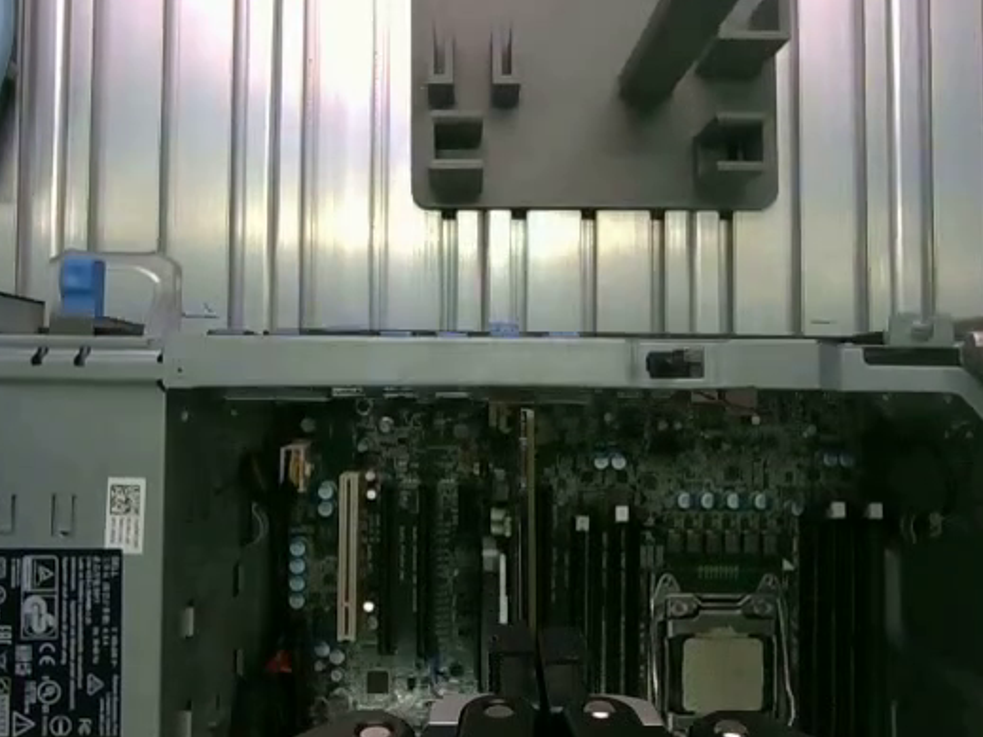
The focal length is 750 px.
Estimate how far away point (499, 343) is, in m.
0.253
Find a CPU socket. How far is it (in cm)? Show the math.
Pixel: (720, 665)
Edge pixels: (661, 660), (785, 646)
Apparent size = √((785 - 661)² + (660 - 646)²) = 125 px
True size ≈ 6.8 cm
Depth = focal length · true size / apparent size = 750 · 6.8 / 125 = 40.8 cm
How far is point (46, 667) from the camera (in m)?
0.249
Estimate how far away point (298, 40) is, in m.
0.426
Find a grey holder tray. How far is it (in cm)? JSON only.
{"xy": [595, 78], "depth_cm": 42.3}
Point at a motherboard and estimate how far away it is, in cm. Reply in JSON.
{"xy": [432, 474], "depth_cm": 40.0}
